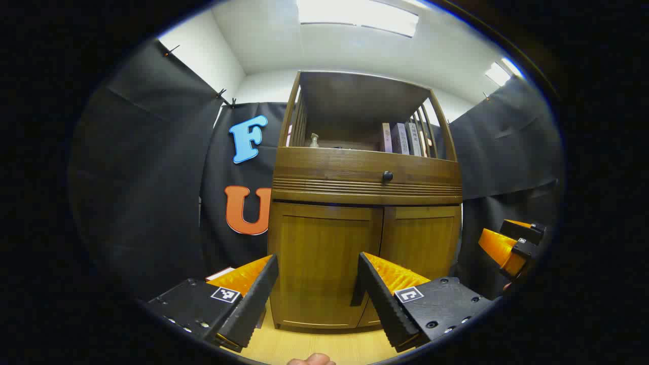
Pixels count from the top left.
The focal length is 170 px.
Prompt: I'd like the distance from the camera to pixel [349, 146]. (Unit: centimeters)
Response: 84.8 centimeters

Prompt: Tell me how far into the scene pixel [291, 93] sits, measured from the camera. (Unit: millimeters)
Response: 473 millimeters

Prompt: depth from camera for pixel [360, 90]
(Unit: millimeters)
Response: 594 millimeters

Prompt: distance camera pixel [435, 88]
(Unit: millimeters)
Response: 1391 millimeters

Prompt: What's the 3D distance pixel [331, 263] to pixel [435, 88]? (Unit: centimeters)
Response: 245.0 centimeters

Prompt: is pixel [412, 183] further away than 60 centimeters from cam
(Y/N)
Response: N

